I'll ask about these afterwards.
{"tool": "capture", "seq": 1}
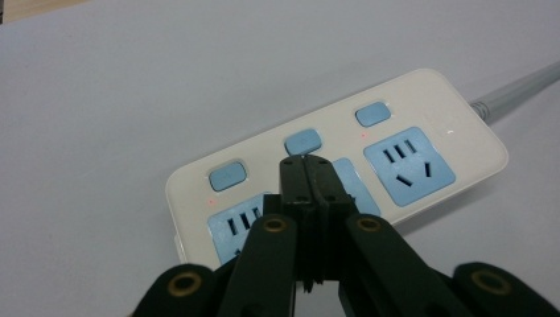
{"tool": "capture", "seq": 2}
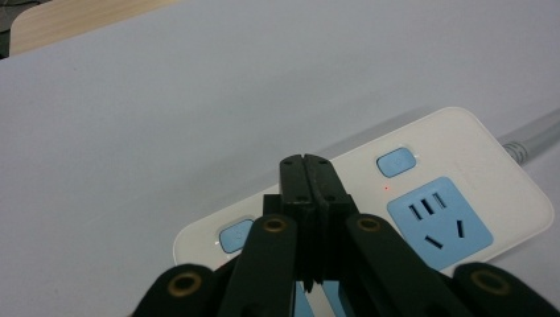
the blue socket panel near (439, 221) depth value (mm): 127
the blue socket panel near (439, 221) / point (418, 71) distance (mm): 116
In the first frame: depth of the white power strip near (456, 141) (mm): 145
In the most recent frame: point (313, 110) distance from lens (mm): 193
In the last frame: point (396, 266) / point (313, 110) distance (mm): 146
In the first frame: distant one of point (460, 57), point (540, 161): point (460, 57)
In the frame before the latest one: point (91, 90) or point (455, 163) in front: point (455, 163)
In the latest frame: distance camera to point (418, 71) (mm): 198
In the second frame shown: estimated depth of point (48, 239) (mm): 172
